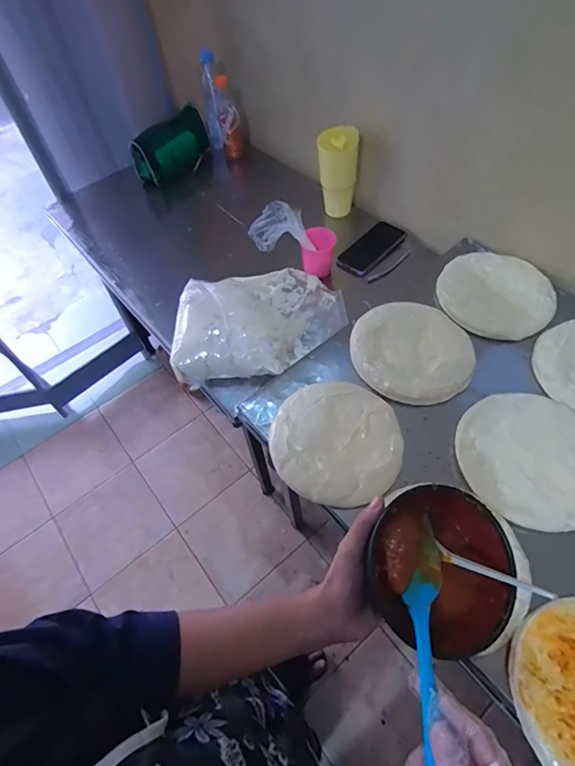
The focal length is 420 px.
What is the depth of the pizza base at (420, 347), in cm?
70.1
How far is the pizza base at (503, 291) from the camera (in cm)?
76.3
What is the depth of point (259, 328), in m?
0.781
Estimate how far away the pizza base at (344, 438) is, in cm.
62.3
